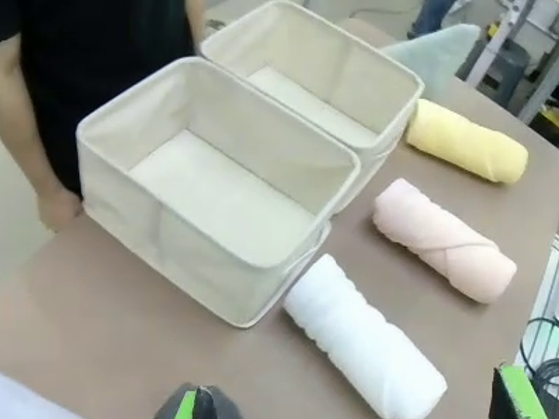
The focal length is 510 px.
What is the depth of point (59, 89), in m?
0.666
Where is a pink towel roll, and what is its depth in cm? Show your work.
Location: (467, 258)
Edge pixels: (377, 197), (506, 287)
Apparent size = √((506 - 377)² + (287 - 197)²) = 157 px
Physical size ≈ 22.3 cm
Distance from the camera = focal length × physical size / apparent size = 510 × 22.3 / 157 = 72.4 cm
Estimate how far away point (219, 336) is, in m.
0.587
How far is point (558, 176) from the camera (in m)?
0.946
